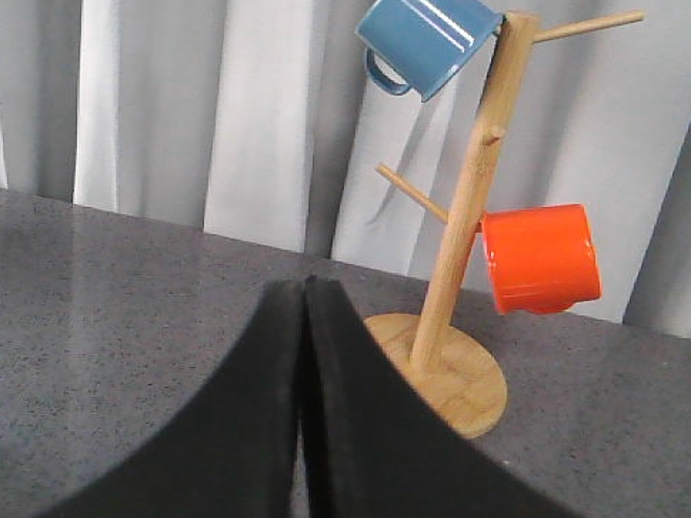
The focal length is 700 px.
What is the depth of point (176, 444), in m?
0.068
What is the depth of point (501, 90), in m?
0.446
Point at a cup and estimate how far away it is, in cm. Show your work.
Position in the image: (424, 24)
Edges: (376, 0), (460, 66)
Span in the image = sqrt((460 - 376)**2 + (66 - 0)**2) = 107 px
True span ~ 6.6 cm
Depth = focal length * true span / span in the image = 700 * 6.6 / 107 = 43.2 cm
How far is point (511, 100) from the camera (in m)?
0.451
